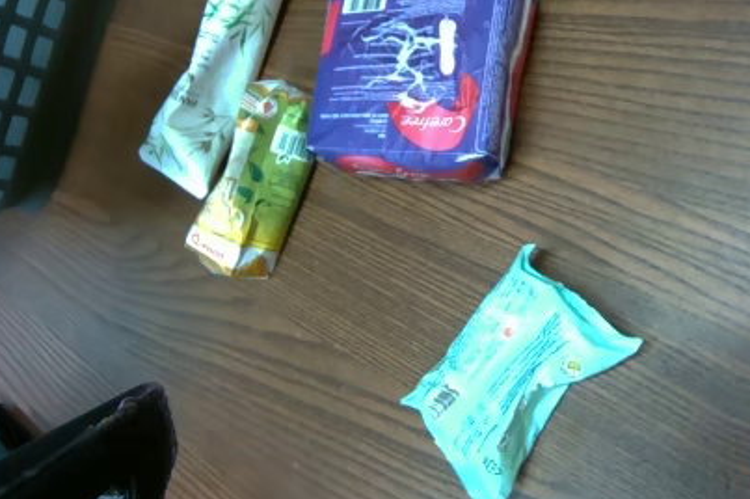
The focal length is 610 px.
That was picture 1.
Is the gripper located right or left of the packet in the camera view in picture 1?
left
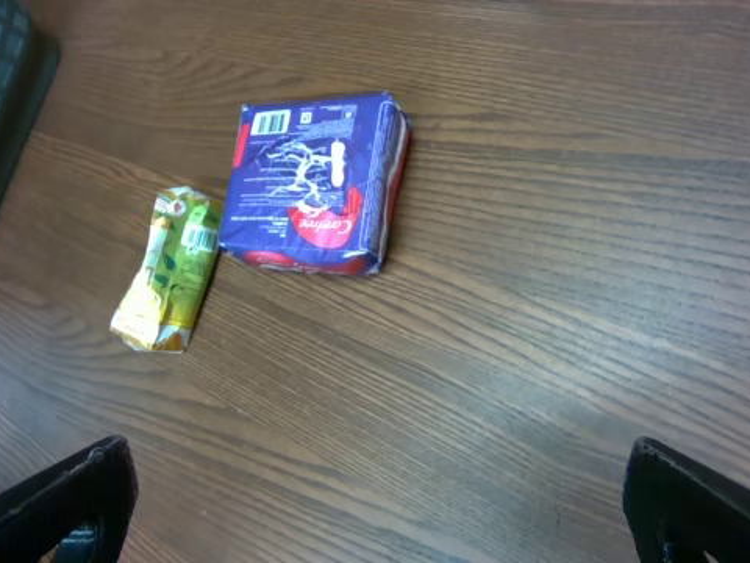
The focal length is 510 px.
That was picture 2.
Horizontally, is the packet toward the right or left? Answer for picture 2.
left
